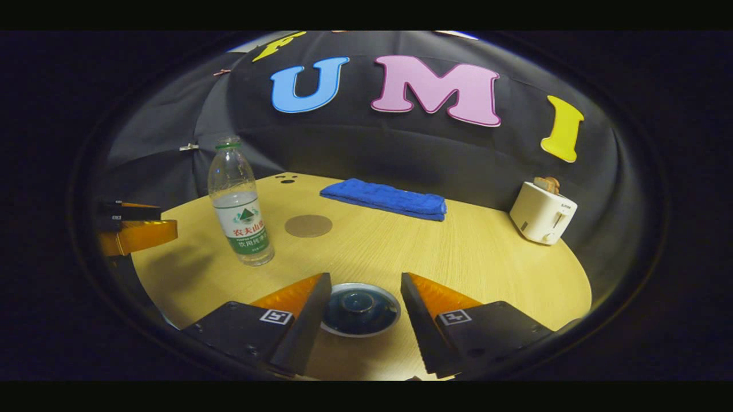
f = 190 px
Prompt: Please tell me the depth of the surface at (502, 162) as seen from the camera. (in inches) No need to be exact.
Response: 18 in.

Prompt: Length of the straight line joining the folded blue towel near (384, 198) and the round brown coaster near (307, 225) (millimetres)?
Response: 239 mm.

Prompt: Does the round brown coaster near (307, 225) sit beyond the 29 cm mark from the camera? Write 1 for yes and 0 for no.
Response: 1

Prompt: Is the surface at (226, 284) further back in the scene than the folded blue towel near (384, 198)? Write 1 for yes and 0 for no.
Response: 0

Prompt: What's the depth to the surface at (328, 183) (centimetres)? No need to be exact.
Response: 65 cm.

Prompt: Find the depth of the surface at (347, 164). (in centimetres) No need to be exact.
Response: 62 cm.

